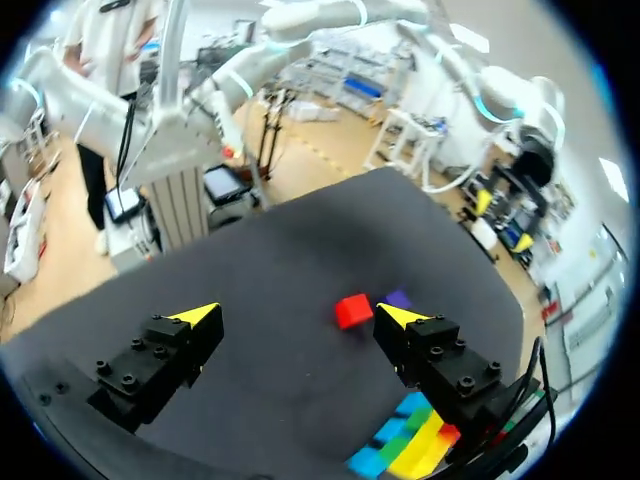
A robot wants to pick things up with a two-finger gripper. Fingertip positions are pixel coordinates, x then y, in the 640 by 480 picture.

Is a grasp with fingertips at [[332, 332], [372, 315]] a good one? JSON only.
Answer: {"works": true}

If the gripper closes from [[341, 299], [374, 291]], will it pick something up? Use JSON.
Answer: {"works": false, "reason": "finger_hits_object"}

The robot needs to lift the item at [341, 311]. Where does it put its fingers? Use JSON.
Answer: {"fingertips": [[333, 289], [361, 342]]}

